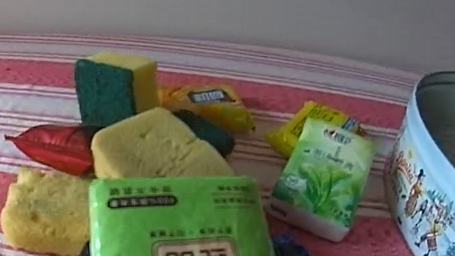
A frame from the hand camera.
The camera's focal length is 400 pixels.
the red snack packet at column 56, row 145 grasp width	0.025 m
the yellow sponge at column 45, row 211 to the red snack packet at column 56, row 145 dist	0.037 m
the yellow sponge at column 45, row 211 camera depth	0.210 m
